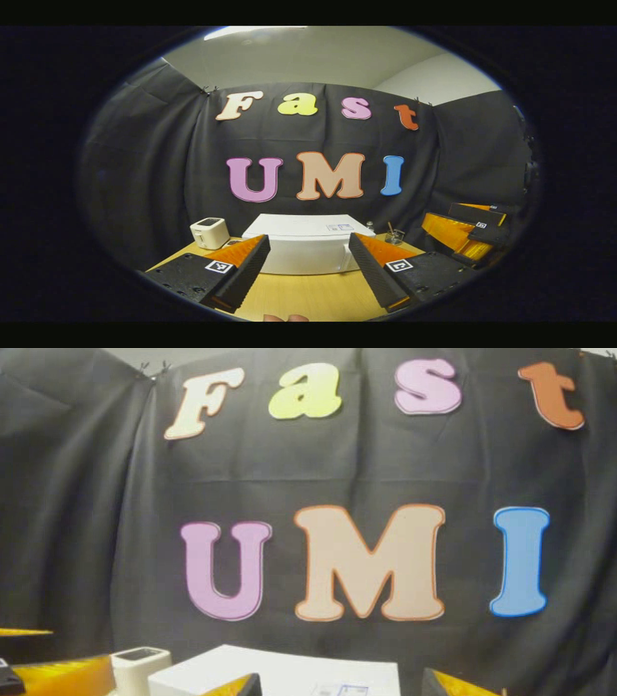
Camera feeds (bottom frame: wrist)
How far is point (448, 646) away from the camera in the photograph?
0.65 metres

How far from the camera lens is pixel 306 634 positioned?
73.0 cm

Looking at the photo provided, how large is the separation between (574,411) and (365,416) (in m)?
0.65

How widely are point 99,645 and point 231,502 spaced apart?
2.415 ft

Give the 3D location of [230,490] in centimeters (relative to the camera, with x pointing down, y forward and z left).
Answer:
(-10.5, 89.0, 22.4)

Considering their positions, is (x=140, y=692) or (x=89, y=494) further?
(x=89, y=494)

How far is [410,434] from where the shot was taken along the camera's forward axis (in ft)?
2.61

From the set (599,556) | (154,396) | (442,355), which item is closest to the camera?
(599,556)

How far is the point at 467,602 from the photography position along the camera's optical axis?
66.5 cm

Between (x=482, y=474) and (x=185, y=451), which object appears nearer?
(x=482, y=474)

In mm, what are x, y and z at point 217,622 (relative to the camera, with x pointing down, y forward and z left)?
(308, 812, 253)

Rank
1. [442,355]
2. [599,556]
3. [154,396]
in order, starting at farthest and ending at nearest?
[154,396]
[442,355]
[599,556]

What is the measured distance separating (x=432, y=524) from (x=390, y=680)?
41.0cm

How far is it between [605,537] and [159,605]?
129.3 cm

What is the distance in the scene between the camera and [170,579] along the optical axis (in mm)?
880

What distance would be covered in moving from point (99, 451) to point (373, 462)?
0.98m

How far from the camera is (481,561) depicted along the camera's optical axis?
0.68 metres

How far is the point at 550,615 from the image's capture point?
1.990 feet

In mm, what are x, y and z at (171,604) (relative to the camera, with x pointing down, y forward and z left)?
(268, 865, 412)

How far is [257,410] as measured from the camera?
928 millimetres

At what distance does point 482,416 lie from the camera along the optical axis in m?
0.74

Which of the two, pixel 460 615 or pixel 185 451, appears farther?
pixel 185 451

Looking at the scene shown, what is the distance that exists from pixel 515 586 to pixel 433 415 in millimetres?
555
